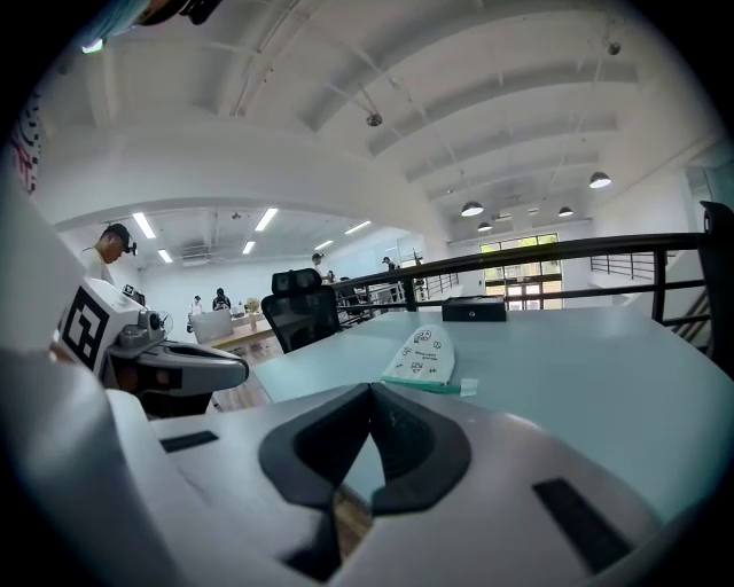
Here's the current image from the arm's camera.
### Give me the depth of point (288, 162). (in centimeters) Use a full sentence.
Measured from the camera, point (288, 162) is 200 cm away.

### How far does the camera sit from point (486, 333), in centimeters? Use a full sentence.
The picture puts point (486, 333) at a depth of 49 cm.

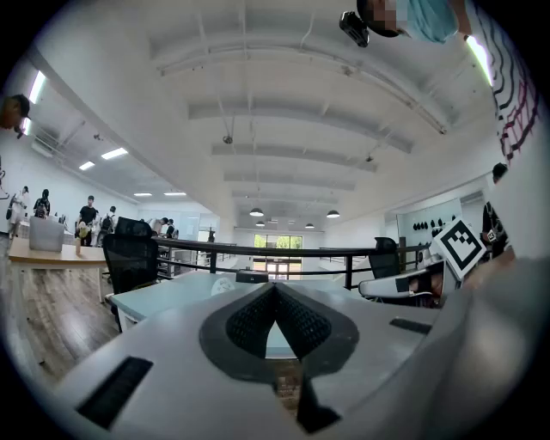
### Give me the depth of point (219, 146). (in centimeters) Use a full sentence.
Measured from the camera, point (219, 146) is 352 cm away.

### How far does the camera sit from point (258, 232), in centimeters? Use a full sentence.
The picture puts point (258, 232) at a depth of 634 cm.

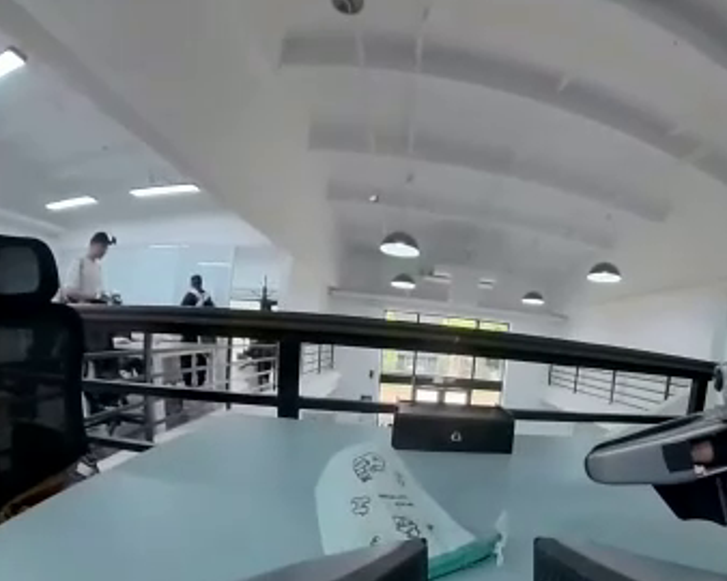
### Give me the depth of point (713, 233). (in centimeters) Use a full sentence.
Measured from the camera, point (713, 233) is 317 cm away.

### How far does the camera sit from point (700, 341), in centimeters? Use a full sentence.
The picture puts point (700, 341) at a depth of 315 cm.

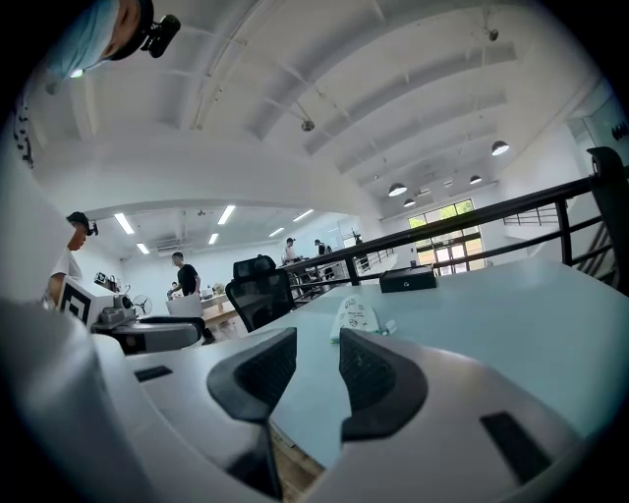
### Give me the depth of point (351, 181). (in centimeters) Use a full sentence.
Measured from the camera, point (351, 181) is 514 cm away.

### How far does the camera sit from point (262, 173), in centimeters? Use a full sentence.
The picture puts point (262, 173) at a depth of 253 cm.

